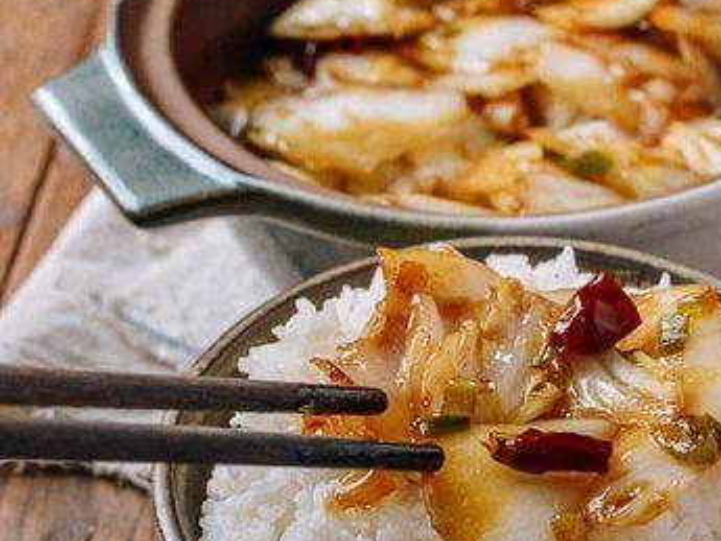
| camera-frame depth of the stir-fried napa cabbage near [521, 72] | 0.731 m |
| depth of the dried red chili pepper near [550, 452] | 0.529 m |
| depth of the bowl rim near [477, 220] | 0.632 m |
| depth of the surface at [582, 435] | 0.535 m |
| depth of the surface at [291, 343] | 0.578 m |
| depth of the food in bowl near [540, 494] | 0.531 m |
